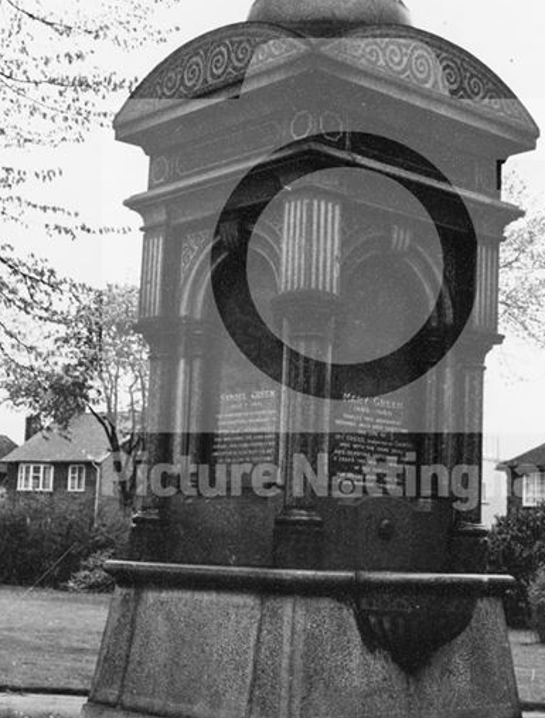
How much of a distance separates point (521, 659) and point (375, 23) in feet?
44.8

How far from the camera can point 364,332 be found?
7647mm

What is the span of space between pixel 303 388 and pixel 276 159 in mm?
1350

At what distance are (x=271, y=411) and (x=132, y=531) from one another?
1.41 meters

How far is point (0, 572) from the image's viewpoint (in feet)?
113

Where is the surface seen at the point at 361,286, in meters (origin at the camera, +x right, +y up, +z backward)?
(0.54, 0.44, -7.69)

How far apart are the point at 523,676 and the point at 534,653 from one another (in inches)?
127

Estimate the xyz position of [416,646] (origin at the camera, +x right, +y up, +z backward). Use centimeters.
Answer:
(80, -158, -704)

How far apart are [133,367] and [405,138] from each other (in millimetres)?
33741

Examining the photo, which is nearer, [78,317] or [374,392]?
[374,392]

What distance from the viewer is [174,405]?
796cm

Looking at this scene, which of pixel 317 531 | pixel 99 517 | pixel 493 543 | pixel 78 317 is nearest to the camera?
pixel 317 531

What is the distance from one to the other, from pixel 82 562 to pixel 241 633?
26.7m

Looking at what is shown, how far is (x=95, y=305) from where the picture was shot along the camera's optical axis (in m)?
10.3

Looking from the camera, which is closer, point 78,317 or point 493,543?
point 78,317

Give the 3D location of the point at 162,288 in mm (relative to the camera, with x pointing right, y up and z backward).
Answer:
(-705, 457, -8143)

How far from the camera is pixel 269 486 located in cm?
716

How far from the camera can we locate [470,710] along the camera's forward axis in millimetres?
7256

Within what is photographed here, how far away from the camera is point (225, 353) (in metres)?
7.84

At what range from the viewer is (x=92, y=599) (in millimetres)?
29395

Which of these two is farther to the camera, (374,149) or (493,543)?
(493,543)

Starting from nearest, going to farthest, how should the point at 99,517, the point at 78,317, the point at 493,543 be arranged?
the point at 78,317, the point at 493,543, the point at 99,517

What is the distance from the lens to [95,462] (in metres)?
55.9
